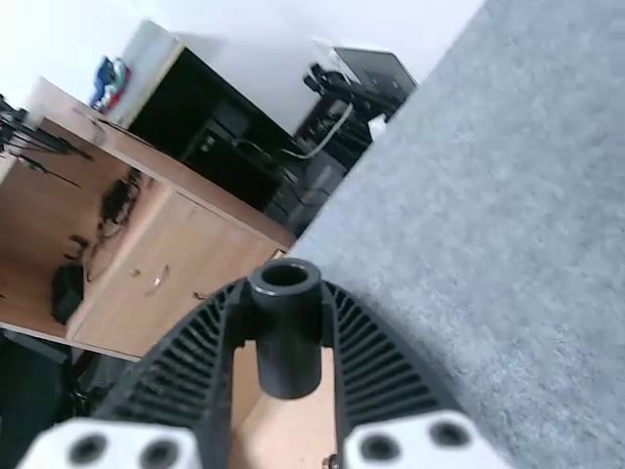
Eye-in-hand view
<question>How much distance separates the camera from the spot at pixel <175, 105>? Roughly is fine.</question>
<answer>About 142 centimetres</answer>
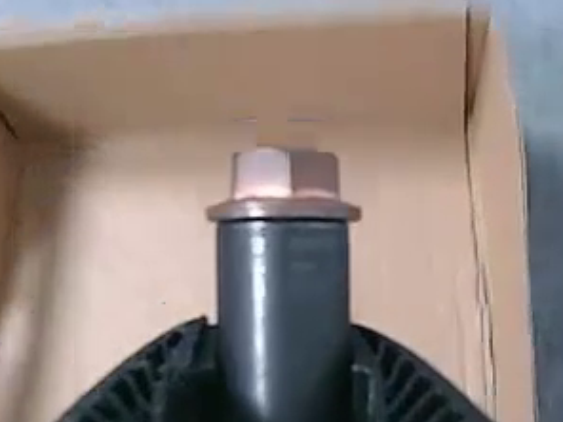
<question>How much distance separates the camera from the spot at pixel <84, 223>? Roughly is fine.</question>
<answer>About 33 centimetres</answer>
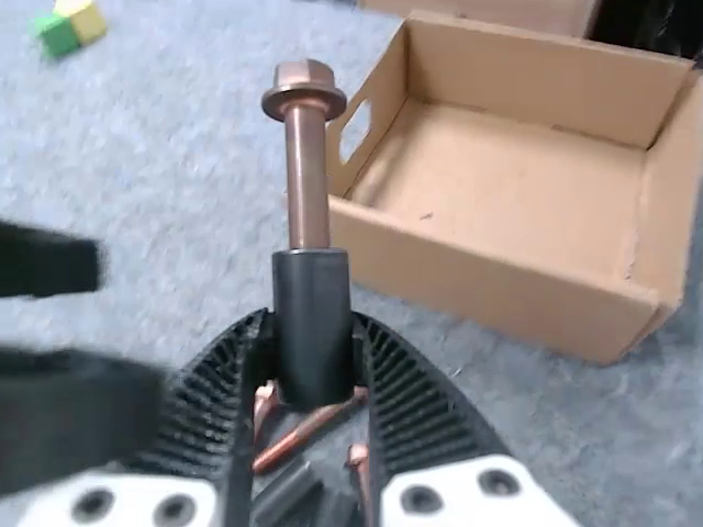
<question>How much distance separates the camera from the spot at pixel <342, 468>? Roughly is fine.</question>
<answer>About 24 centimetres</answer>
